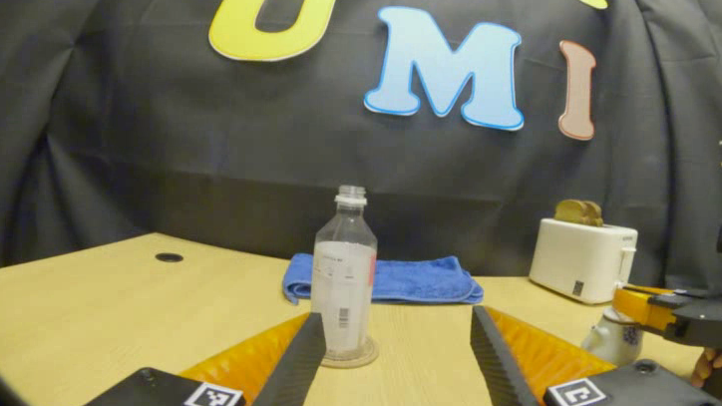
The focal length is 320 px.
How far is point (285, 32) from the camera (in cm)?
65.2
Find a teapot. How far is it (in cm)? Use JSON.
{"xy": [610, 334], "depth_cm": 25.0}
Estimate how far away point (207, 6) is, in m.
0.626
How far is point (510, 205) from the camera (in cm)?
70.2
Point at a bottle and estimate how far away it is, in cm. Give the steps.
Location: (343, 288)
Edges: (312, 277), (373, 277)
Span in pixels = 373 − 312 = 61 px
Physical span ≈ 6.1 cm
Depth = focal length × physical span ÷ span in pixels = 320 × 6.1 ÷ 61 = 32.0 cm
